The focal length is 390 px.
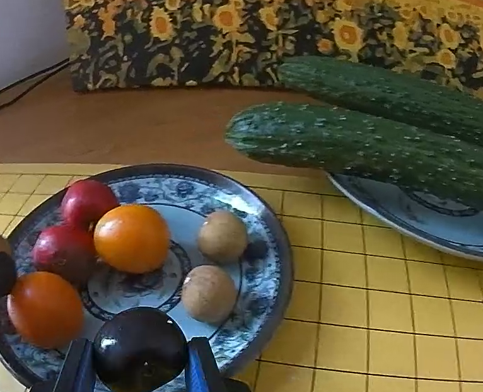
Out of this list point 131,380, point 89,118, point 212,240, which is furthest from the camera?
point 89,118

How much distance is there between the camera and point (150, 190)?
0.22 m

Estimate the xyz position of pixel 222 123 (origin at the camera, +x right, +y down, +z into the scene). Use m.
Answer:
(-0.014, -0.058, 0.308)

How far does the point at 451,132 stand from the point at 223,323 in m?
0.20

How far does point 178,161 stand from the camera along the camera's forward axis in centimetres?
26.6

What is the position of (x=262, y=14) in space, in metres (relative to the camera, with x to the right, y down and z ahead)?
(0.027, -0.166, 0.331)

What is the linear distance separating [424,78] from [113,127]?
29.1cm

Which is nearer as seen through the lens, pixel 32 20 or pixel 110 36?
pixel 110 36

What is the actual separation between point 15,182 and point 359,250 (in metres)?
0.24

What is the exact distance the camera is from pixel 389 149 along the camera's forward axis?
0.598 feet

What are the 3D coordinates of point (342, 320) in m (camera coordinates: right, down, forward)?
(0.048, 0.054, 0.166)

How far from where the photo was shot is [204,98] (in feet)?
1.14

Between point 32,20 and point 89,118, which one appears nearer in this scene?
point 89,118

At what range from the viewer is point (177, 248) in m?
0.19

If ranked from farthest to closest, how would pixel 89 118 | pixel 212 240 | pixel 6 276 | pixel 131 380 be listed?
pixel 89 118 → pixel 212 240 → pixel 6 276 → pixel 131 380

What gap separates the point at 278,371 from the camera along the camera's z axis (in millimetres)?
147

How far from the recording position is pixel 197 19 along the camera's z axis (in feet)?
1.11

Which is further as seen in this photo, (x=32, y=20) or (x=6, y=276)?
(x=32, y=20)

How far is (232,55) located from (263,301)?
0.26m

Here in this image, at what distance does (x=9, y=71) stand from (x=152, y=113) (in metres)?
0.24

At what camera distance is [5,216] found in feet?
0.72

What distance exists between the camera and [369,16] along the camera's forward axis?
31.9 cm

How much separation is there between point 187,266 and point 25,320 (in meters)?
0.08
